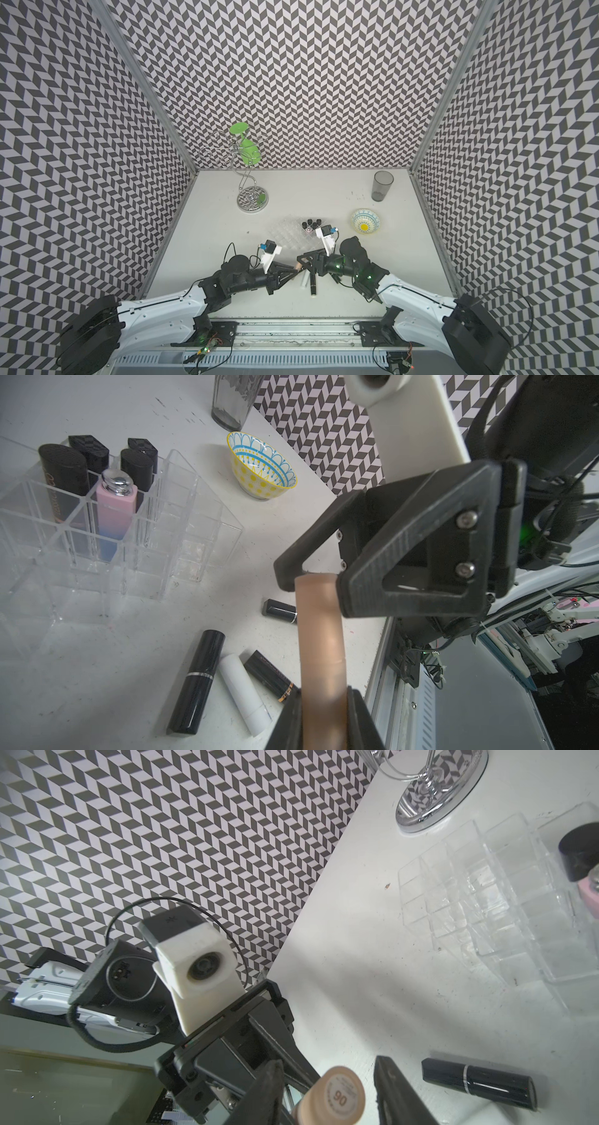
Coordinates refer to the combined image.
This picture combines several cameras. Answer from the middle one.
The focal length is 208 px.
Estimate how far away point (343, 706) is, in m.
0.092
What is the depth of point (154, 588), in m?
0.203
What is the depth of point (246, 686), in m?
0.189
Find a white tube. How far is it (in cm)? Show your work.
Position in the image: (244, 692)
Edge pixels: (233, 698), (254, 687)
Size in pixels = sqrt((254 - 233)**2 + (698 - 687)**2) = 24 px
Physical size ~ 2.1 cm
Distance = focal length * physical size / size in pixels = 208 * 2.1 / 24 = 18.2 cm
